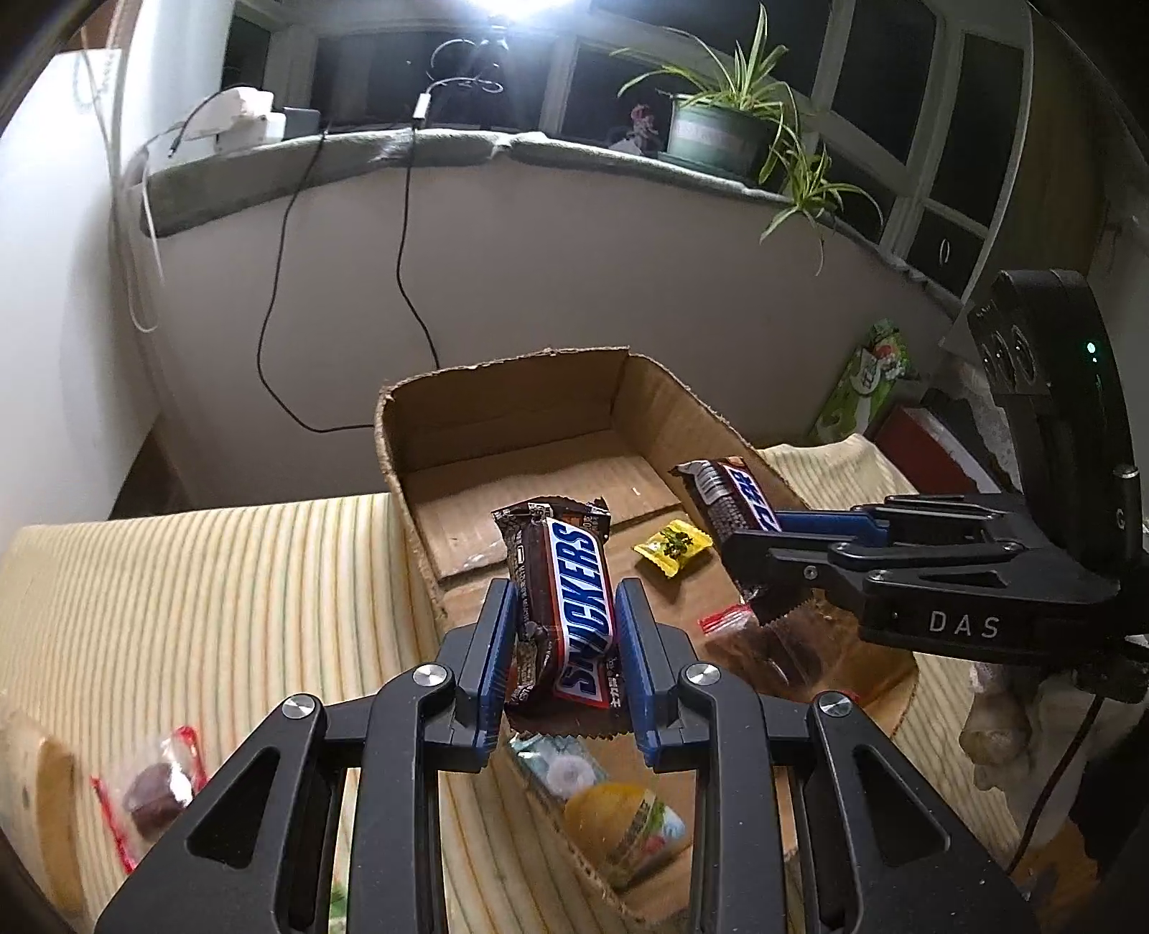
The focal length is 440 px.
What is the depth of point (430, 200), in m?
0.37
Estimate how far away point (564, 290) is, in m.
0.50
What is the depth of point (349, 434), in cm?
52.8
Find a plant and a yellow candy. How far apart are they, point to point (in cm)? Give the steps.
Plant: at (726, 123), depth ~ 41.2 cm
Yellow candy: at (672, 547), depth ~ 23.1 cm
Offset in the image plane ~ 52.6 cm
Depth offset = 41.2 - 23.1 = 18.1 cm
Straight-line distance = sqrt(offset in the image plane**2 + depth offset**2) = sqrt(52.6**2 + 18.1**2) = 55.6 cm
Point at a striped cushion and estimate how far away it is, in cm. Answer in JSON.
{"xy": [216, 590], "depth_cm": 16.9}
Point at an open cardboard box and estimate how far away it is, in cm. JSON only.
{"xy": [503, 403], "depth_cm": 25.7}
